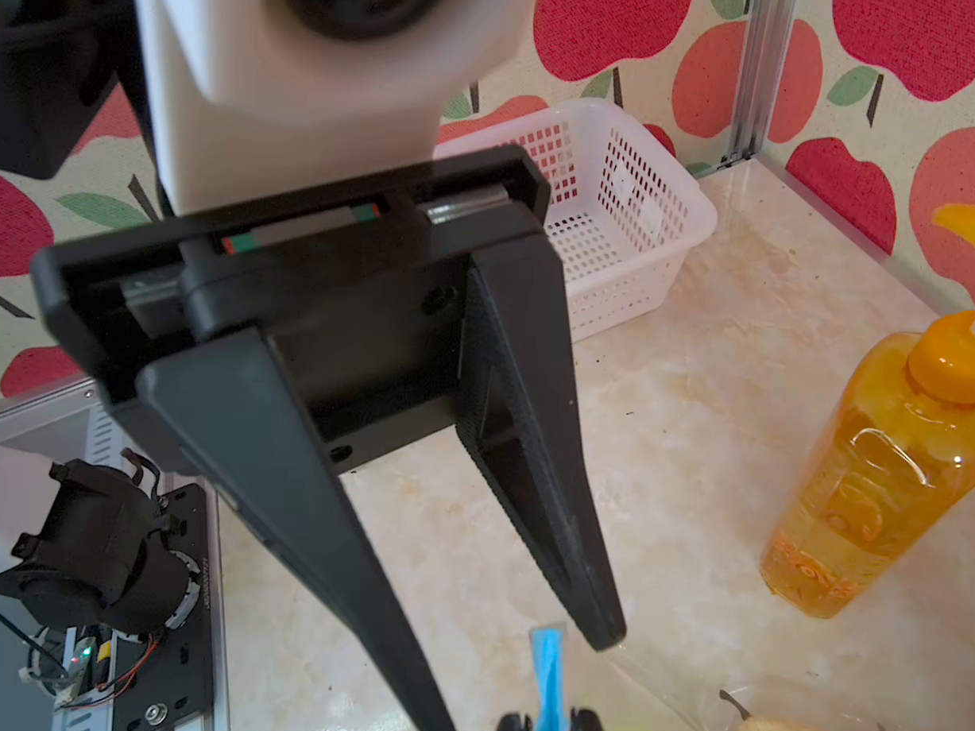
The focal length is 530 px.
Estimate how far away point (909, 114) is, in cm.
52.9
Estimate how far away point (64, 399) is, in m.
0.60
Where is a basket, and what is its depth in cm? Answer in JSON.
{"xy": [630, 210], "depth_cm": 59.2}
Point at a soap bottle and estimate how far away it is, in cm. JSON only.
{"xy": [922, 428], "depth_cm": 24.7}
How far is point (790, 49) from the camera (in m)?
0.63
